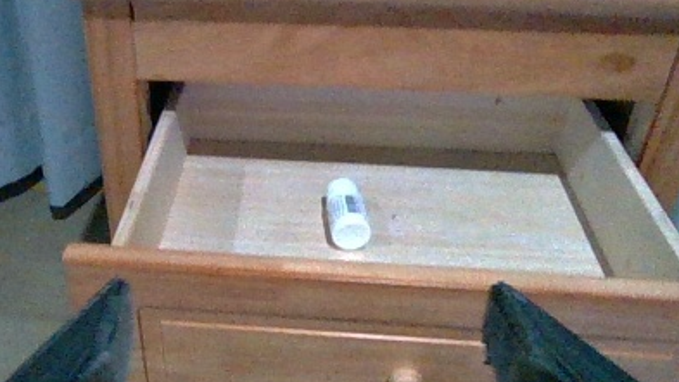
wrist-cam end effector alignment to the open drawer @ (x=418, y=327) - Right 83 millimetres, down 188 millimetres
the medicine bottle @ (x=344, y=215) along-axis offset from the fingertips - 348 millimetres
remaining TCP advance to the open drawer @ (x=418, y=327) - 194 millimetres
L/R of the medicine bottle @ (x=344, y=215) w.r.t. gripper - Right
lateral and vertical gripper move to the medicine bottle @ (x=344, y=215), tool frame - Right 66 millimetres, down 220 millimetres
